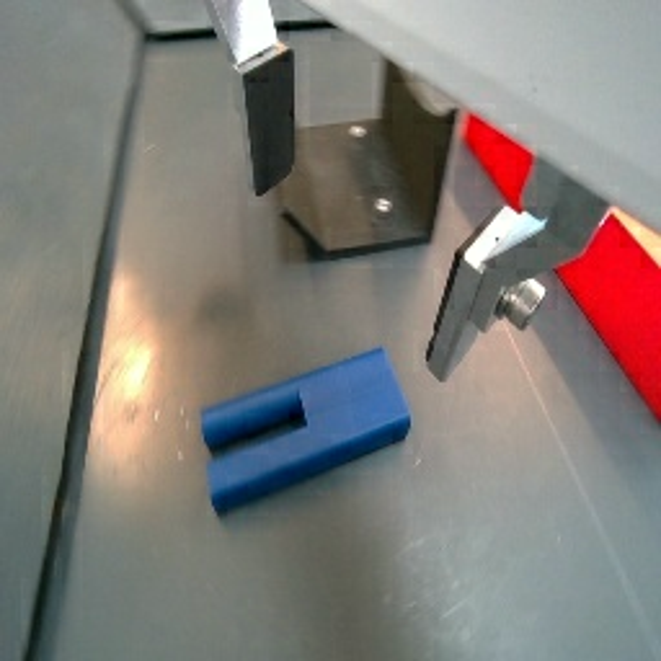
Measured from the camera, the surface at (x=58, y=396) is 0.203 m away.
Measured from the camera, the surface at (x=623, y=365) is 0.231 m away.
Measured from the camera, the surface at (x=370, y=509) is 0.192 m away.
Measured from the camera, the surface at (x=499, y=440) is 0.211 m away.
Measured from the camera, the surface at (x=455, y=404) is 0.221 m away.
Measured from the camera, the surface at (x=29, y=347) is 0.203 m away.
